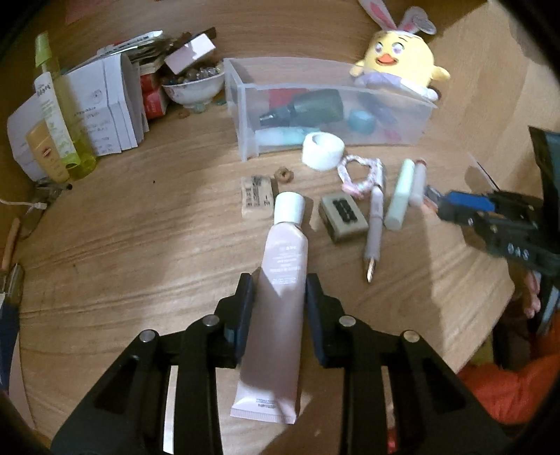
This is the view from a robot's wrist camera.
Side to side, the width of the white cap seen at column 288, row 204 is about 21 mm.
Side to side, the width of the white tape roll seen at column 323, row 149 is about 38 mm.
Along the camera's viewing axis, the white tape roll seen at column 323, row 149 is 182 mm out.
